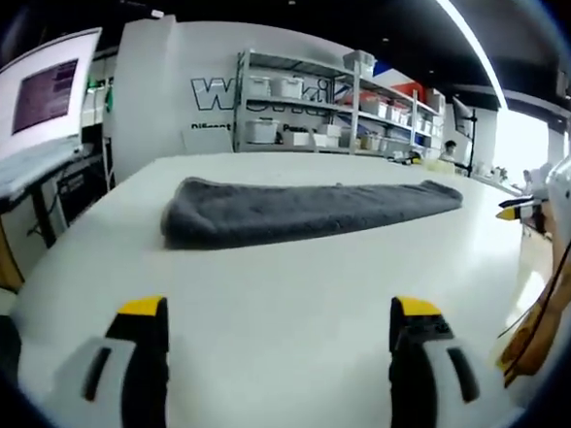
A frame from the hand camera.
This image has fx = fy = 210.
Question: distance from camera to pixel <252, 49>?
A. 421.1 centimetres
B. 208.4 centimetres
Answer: B.

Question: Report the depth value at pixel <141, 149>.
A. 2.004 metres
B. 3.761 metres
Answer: A.

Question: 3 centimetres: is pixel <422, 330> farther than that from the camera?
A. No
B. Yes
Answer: B.

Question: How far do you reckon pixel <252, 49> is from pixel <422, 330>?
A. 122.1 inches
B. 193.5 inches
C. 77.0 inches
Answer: A.

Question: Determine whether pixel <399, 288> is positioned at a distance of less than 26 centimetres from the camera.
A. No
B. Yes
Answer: B.

